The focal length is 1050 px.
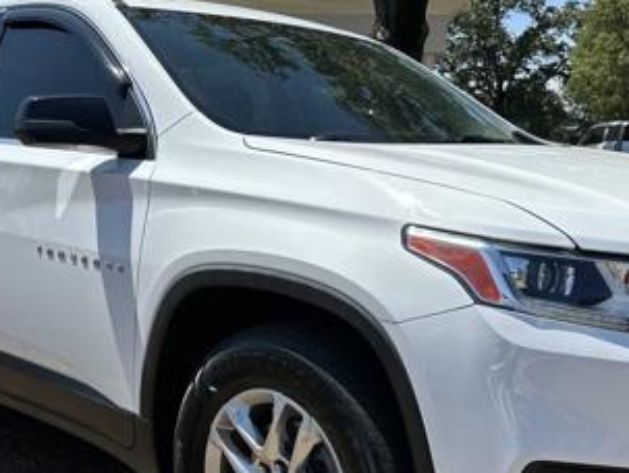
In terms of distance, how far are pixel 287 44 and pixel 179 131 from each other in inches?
34.9

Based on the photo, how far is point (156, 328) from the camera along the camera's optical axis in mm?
2960

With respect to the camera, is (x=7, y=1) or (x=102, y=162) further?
(x=7, y=1)

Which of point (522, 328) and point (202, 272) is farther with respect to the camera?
point (202, 272)

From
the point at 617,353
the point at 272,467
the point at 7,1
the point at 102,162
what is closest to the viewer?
the point at 617,353

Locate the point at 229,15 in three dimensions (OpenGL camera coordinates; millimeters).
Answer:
(-315, 815, -3914)

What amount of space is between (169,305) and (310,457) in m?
0.60

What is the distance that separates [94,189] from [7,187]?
0.49 meters

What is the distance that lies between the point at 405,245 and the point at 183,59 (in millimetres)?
1277

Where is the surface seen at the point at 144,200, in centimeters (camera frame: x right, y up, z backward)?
(-50, 10, -305)

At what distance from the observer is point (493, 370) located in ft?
7.30

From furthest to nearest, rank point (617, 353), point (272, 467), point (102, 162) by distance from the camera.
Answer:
point (102, 162) → point (272, 467) → point (617, 353)

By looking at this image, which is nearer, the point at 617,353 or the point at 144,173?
the point at 617,353

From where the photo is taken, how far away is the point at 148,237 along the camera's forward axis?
301 cm

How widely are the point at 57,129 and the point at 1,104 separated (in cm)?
90

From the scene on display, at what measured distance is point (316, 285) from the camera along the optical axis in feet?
8.35

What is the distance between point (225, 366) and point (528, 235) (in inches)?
36.2

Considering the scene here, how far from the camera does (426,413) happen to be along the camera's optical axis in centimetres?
233

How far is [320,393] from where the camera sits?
2526 mm

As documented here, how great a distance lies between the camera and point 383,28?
15170mm

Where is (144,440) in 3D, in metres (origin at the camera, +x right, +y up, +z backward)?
(-0.51, -0.61, -3.09)

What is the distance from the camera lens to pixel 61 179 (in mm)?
3333

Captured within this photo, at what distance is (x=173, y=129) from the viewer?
10.1 feet
